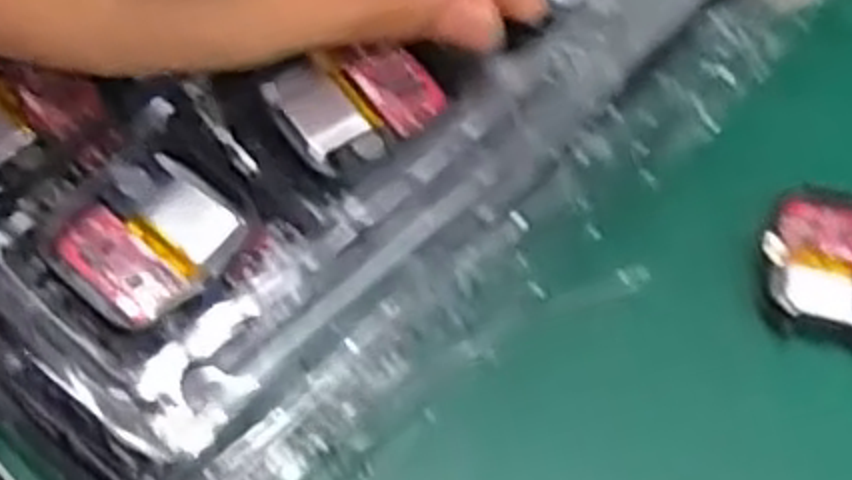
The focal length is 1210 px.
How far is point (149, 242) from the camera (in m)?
0.267
